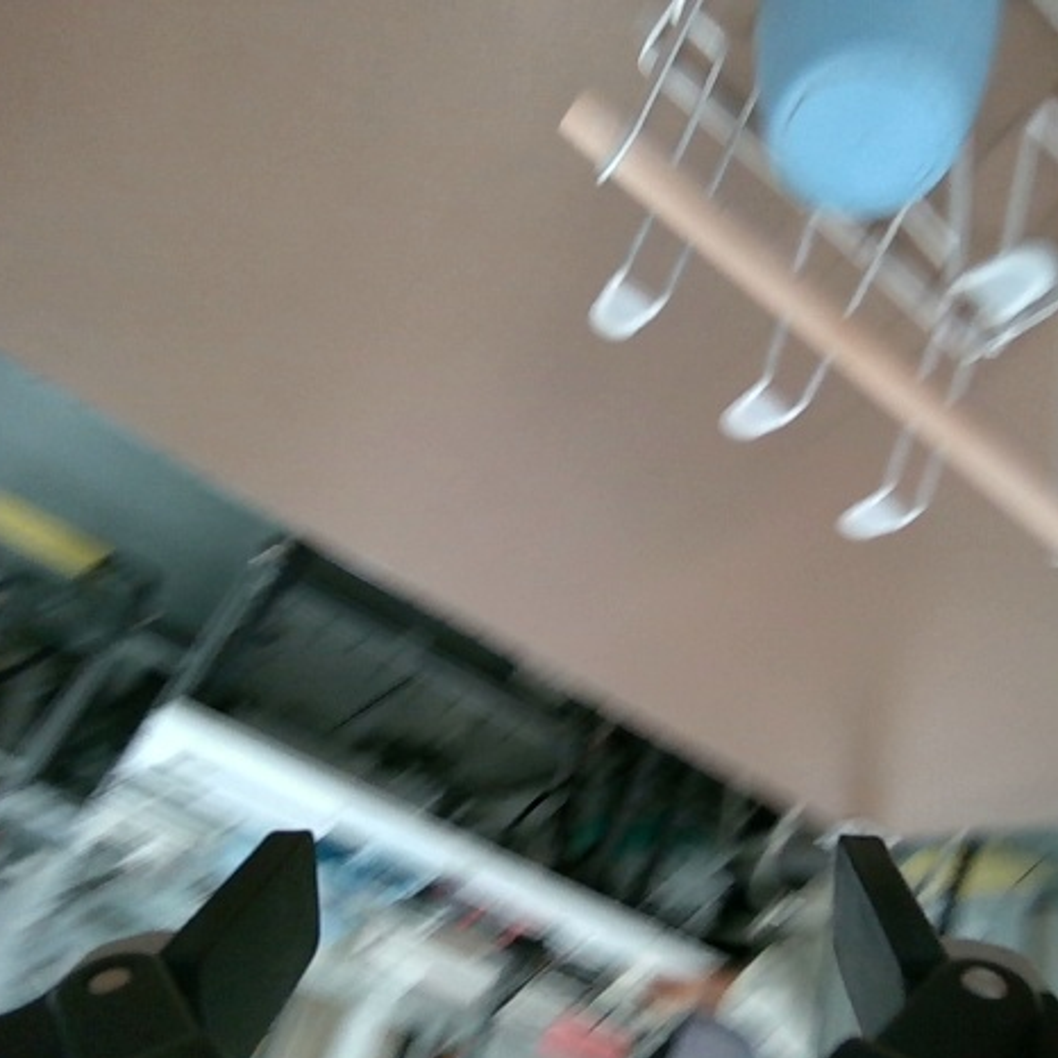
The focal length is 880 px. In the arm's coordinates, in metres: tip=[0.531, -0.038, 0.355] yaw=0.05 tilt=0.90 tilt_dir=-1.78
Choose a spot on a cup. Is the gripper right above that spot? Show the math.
Cup: pixel (875, 103)
Spot straight below the gripper: (776, 289)
Offset right in the picture: about 0.018 m
Offset up in the picture: about 0.055 m
Picture right, in the arm's axes = (cos(yaw), sin(yaw)) = (cos(0.05), sin(0.05)) = (0.999, 0.050)
Picture up, in the arm's axes = (-sin(yaw), cos(yaw)) = (-0.050, 0.999)
Move = offset right * picture right + offset up * picture up = 0.018 * (0.999, 0.050) + 0.055 * (-0.050, 0.999) = (0.015, 0.056) m
New position = tip + move = (0.531, -0.038) + (0.015, 0.056) = (0.546, 0.018) m
Length of the move = sqrt(0.015^2 + 0.056^2) = 0.058 m
Lined up (within 0.02 m)? 0.058 >= 0.02, so no
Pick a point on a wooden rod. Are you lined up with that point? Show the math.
Wooden rod: pixel (841, 341)
Spot straight below the gripper: (776, 289)
Offset right in the picture: about 0.023 m
Offset up in the picture: about -0.016 m
Picture right, in the arm's axes = (cos(yaw), sin(yaw)) = (cos(0.05), sin(0.05)) = (0.999, 0.050)
Picture up, in the arm's axes = (-sin(yaw), cos(yaw)) = (-0.050, 0.999)
Move = offset right * picture right + offset up * picture up = 0.023 * (0.999, 0.050) + (-0.016) * (-0.050, 0.999) = (0.024, -0.015) m
New position = tip + move = (0.531, -0.038) + (0.024, -0.015) = (0.555, -0.053) m
Length of the move = sqrt(0.024^2 + (-0.015)^2) = 0.028 m
Lined up (within 0.02 m)? 0.028 >= 0.02, so no
